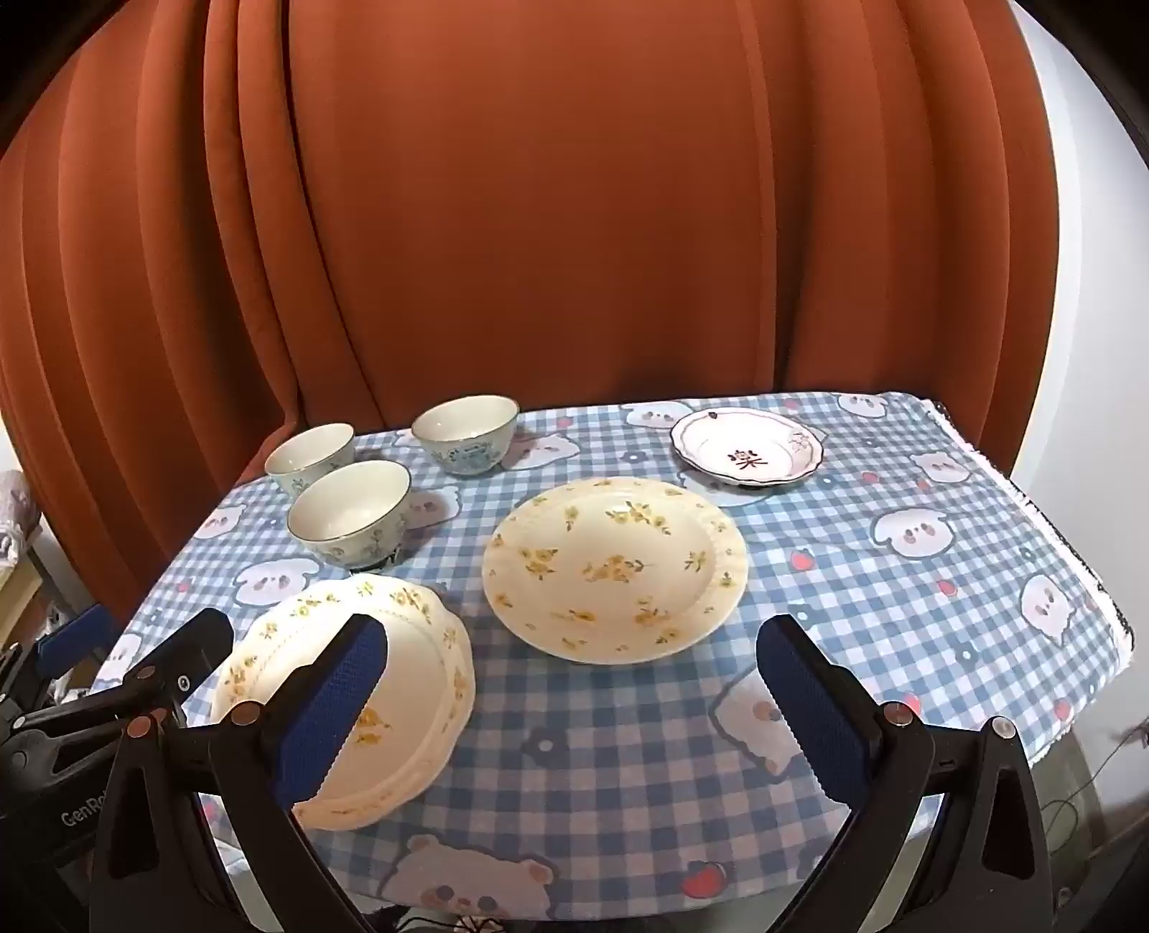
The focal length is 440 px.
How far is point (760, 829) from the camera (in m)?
0.182
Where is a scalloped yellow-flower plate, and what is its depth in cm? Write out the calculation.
Pixel: (616, 568)
Edge pixels: (482, 570), (747, 570)
Size in the image = 747 - 482 = 265 px
Physical size ≈ 20.3 cm
Distance = focal length · physical size / size in the image = 440 · 20.3 / 265 = 33.7 cm
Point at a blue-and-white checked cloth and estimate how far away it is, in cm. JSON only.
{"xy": [644, 789], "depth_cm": 21.7}
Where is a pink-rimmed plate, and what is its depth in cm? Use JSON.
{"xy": [736, 445], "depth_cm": 51.4}
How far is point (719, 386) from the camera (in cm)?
62.6
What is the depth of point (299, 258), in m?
0.457
